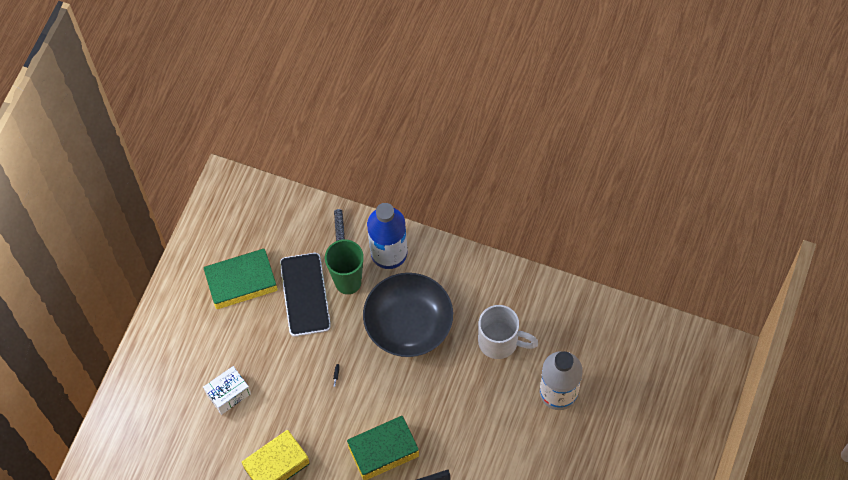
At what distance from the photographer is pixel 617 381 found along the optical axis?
281.3 cm

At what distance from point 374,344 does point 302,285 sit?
165mm

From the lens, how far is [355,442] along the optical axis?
2737mm

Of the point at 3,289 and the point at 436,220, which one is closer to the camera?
the point at 3,289

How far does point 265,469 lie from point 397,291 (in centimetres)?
38.7

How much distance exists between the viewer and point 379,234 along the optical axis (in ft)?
9.15

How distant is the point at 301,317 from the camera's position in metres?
2.86

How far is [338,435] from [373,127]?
1.09 meters

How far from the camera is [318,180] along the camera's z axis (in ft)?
12.01

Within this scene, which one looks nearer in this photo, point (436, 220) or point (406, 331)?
point (406, 331)

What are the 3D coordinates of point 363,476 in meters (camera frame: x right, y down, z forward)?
(-0.099, 0.387, 2.727)

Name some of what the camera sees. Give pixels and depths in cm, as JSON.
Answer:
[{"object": "bottle", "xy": [560, 380], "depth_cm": 268.5}, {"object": "box", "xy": [227, 390], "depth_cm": 277.8}]

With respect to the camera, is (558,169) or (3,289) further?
(558,169)

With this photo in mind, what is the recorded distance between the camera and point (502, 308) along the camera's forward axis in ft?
9.16

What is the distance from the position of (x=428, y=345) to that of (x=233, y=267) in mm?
365

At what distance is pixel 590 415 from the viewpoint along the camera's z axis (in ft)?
9.15

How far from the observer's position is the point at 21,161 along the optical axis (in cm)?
271.4

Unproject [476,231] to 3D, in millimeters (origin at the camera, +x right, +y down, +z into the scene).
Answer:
(114, -18, 3603)
